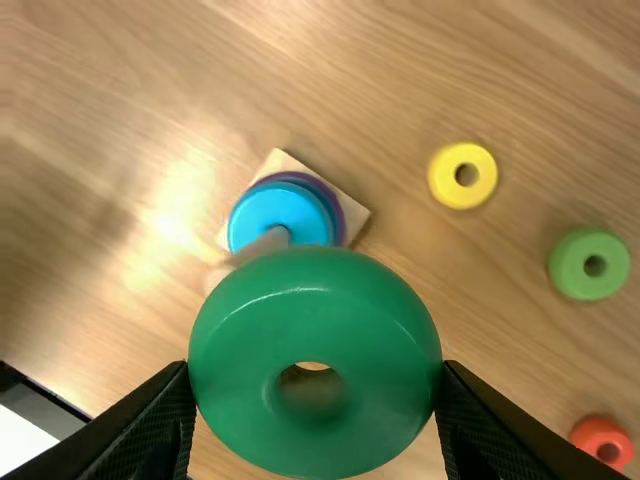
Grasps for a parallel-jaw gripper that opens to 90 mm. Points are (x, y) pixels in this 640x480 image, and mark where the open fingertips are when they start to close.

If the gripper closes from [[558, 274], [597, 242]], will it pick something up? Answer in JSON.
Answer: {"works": false, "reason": "too_narrow"}

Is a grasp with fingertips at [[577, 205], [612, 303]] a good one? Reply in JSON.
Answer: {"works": true}

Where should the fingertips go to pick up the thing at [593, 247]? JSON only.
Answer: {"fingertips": [[561, 307], [600, 214]]}

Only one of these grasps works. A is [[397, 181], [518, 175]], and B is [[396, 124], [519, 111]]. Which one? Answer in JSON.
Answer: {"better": "A", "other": "misses"}

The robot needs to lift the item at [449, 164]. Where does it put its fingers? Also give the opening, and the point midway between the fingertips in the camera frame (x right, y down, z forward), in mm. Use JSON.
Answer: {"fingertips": [[456, 131], [459, 221]], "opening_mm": 66, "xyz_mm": [106, -48, 286]}

